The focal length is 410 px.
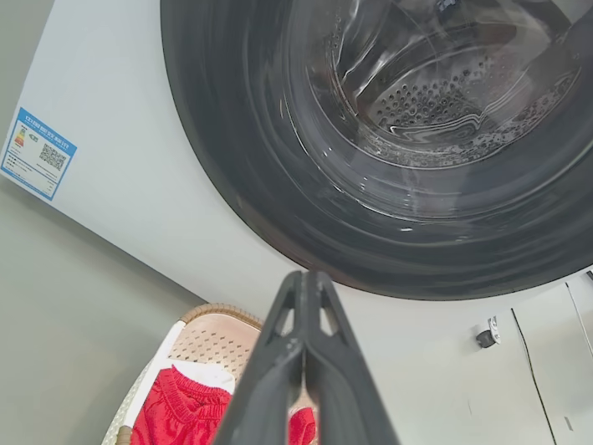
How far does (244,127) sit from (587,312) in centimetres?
284.1

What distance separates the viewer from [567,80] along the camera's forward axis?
37.2cm

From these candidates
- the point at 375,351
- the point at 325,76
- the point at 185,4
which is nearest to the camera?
the point at 185,4

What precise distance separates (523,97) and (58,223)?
0.561 m

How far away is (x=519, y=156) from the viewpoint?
0.418 metres

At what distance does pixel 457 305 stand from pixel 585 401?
5.175ft

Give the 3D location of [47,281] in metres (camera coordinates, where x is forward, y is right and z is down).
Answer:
(0.489, -0.300, 0.071)

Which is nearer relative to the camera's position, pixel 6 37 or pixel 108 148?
pixel 108 148

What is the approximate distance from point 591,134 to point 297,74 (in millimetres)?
274

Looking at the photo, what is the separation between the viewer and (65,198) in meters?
0.514

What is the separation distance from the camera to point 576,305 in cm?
233.3

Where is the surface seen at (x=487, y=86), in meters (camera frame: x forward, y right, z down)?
(0.395, 0.179, -0.127)

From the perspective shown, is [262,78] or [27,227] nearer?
[262,78]

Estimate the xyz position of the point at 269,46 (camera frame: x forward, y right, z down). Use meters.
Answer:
(0.367, -0.022, -0.149)

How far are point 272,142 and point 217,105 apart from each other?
6.0 centimetres

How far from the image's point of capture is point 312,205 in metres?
0.430

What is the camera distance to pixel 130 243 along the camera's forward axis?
54.8 cm

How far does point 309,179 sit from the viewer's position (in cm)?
42.1

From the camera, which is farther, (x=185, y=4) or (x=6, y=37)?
(x=6, y=37)

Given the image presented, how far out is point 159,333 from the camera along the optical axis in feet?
1.776

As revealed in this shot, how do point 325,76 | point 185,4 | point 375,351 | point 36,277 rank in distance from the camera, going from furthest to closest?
point 375,351 > point 36,277 > point 325,76 > point 185,4

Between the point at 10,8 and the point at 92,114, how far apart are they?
45.3 centimetres

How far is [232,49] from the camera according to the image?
0.358 meters
